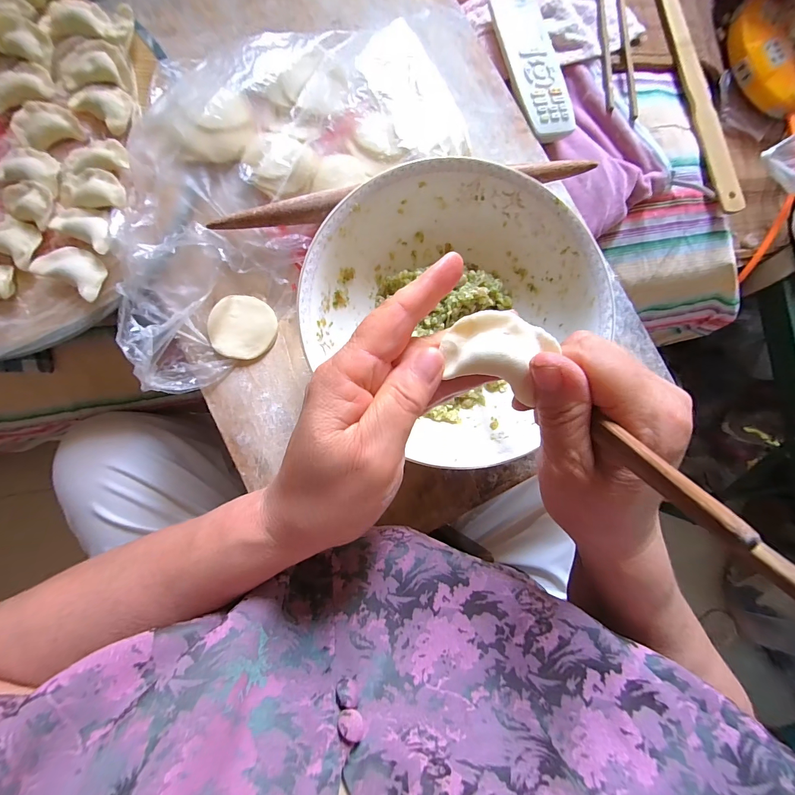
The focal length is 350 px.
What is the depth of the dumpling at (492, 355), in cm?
16.1
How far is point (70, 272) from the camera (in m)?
0.278
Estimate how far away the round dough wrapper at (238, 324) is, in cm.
30.2
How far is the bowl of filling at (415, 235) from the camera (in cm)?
27.3
